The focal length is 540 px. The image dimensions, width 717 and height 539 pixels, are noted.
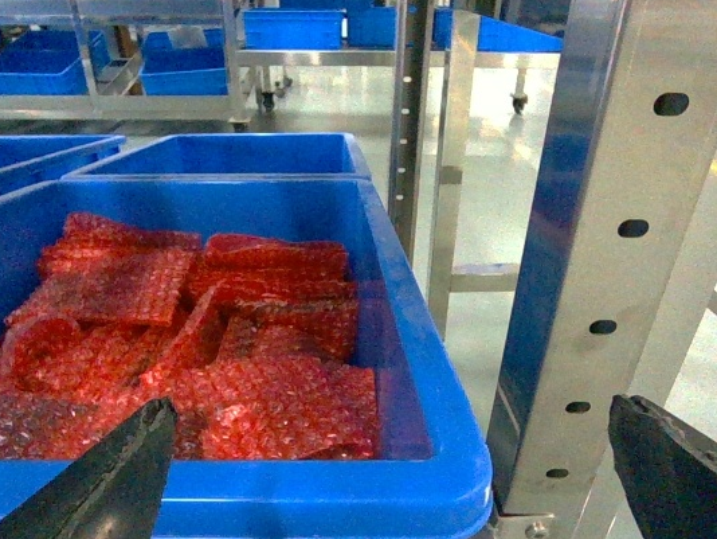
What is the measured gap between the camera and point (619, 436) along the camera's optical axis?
3.91 inches

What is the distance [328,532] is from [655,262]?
0.18 m

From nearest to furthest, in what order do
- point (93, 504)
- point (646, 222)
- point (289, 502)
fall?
1. point (93, 504)
2. point (289, 502)
3. point (646, 222)

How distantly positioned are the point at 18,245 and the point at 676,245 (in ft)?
1.68

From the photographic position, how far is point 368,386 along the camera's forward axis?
33.6 cm

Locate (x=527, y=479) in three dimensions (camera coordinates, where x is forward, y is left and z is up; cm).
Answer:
(29.9, -9.4, -11.7)

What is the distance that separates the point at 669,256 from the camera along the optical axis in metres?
0.23

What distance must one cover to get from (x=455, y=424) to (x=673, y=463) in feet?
0.30

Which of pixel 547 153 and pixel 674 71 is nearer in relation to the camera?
pixel 674 71

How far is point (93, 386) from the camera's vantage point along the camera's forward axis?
336 millimetres

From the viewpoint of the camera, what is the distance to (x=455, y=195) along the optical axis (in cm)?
87.9

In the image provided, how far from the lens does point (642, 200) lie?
220 millimetres

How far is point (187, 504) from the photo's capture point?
13.9 cm

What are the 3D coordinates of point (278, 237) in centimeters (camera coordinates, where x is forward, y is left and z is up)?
(59.6, 8.8, 3.5)

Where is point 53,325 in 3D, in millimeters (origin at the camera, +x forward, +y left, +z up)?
(374, 217, -40)

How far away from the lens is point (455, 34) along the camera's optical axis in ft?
2.54

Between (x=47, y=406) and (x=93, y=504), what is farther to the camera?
(x=47, y=406)

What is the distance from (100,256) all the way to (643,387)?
467 mm

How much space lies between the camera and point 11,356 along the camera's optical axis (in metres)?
0.35

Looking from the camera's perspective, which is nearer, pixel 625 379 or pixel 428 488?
pixel 428 488

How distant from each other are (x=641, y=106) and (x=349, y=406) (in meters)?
0.20

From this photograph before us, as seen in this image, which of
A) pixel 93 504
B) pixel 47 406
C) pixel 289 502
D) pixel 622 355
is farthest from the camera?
pixel 47 406

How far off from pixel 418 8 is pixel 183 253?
19.90 inches
